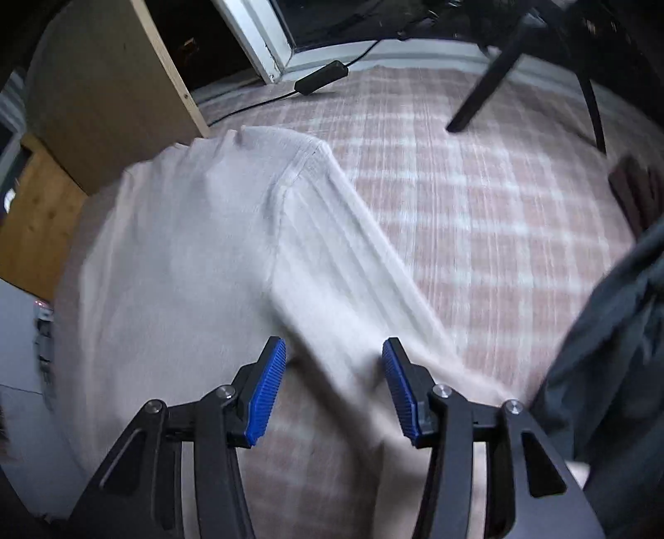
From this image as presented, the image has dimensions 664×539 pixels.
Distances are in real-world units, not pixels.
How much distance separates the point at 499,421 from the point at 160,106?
1.467 ft

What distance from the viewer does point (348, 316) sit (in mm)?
145

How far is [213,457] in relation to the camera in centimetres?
4.6

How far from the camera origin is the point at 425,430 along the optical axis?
0.06 m

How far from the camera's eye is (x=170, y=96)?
21.8 centimetres

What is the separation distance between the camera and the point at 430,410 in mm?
68

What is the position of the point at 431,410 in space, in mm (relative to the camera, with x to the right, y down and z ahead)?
(31, 42, 69)

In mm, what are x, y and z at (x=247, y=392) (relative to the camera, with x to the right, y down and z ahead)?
(-29, 39, 76)

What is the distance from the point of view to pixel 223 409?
6.5 centimetres

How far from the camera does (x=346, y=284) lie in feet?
0.51

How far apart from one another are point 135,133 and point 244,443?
1.659ft

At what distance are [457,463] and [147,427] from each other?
0.284 ft

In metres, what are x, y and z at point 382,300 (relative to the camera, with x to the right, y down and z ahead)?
(0.029, 0.014, 0.148)

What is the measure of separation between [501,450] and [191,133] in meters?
0.42

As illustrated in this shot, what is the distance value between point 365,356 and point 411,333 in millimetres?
29

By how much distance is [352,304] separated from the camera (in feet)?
0.49

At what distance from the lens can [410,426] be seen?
0.217 ft
